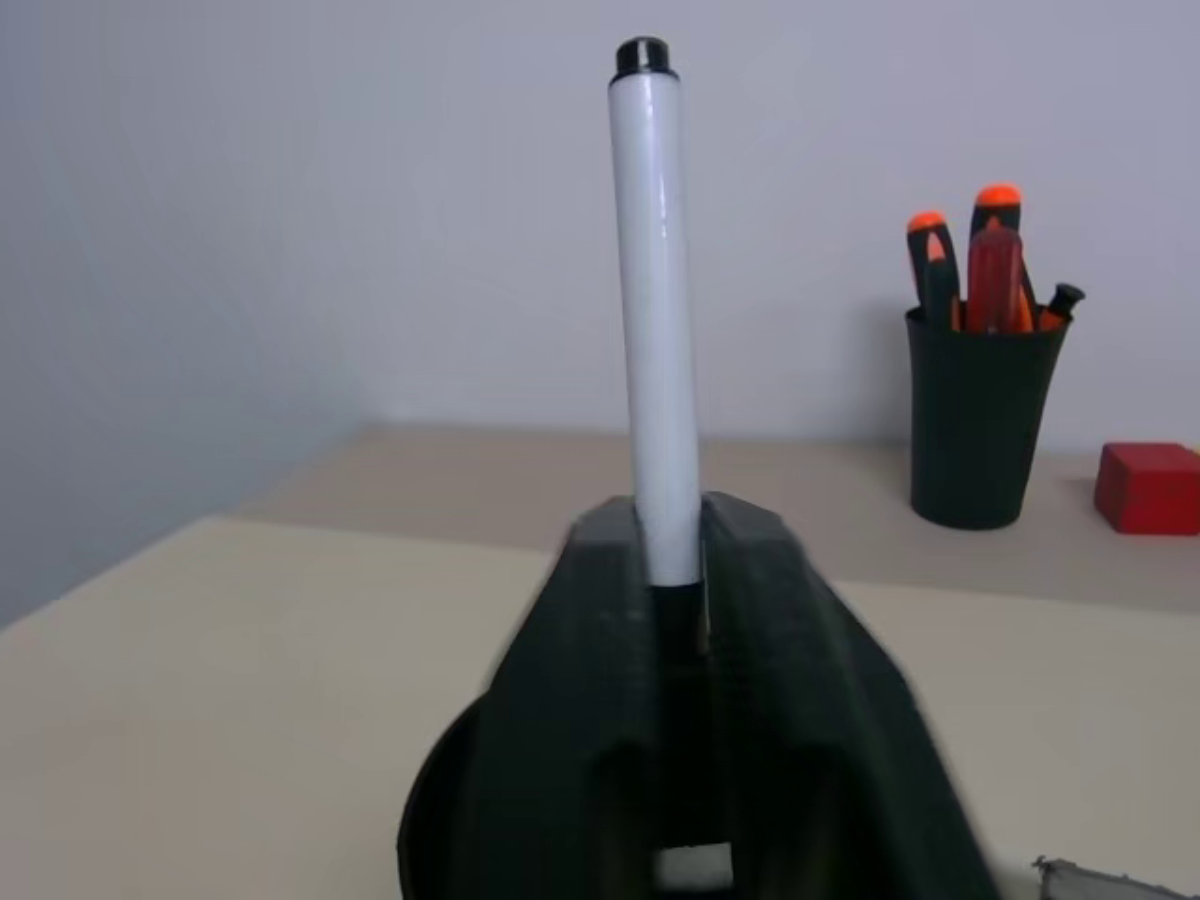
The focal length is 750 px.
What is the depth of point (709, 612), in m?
0.074
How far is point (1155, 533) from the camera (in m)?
0.406
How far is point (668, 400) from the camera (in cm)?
9.1
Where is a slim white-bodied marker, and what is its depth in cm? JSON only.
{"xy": [644, 92], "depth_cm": 9.0}
